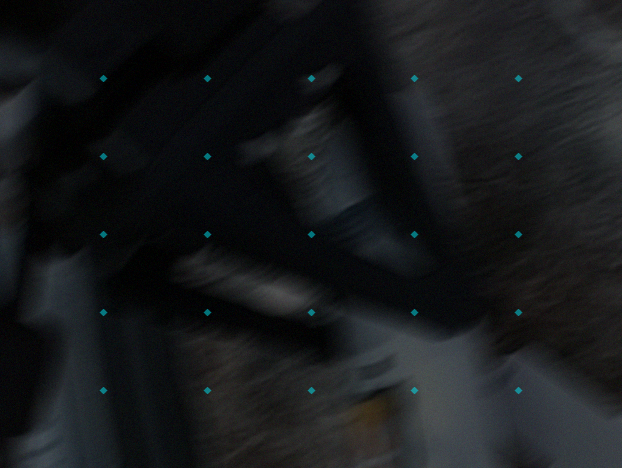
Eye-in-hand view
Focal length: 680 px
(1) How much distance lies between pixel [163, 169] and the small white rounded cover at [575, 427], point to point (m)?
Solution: 0.151 m.
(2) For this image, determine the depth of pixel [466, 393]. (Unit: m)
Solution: 0.151 m.
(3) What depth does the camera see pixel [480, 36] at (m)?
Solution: 0.254 m.
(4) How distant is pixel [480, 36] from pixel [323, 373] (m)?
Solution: 0.144 m.
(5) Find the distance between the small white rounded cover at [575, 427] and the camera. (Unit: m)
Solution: 0.194 m.
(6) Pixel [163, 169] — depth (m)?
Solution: 0.114 m.
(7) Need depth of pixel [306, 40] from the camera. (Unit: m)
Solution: 0.132 m.
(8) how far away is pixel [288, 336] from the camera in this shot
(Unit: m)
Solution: 0.187 m.
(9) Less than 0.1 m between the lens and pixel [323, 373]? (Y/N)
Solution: N.
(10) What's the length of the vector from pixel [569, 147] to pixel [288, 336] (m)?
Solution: 0.118 m.
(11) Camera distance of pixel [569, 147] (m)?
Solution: 0.224 m.
